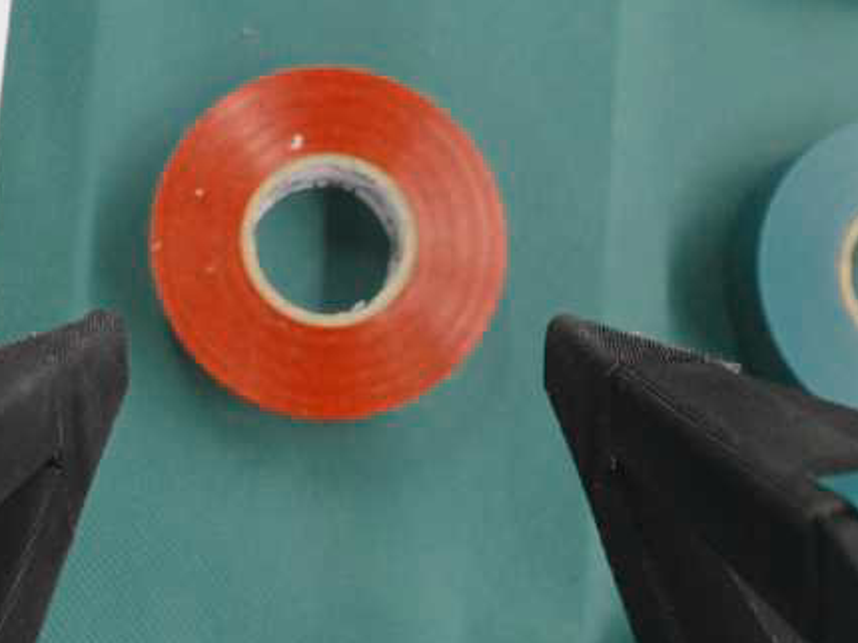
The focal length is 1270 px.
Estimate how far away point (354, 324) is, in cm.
26.2
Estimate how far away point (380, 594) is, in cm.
27.1
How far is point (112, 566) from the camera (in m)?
0.27
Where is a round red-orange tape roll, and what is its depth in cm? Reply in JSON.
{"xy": [294, 130], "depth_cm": 26.8}
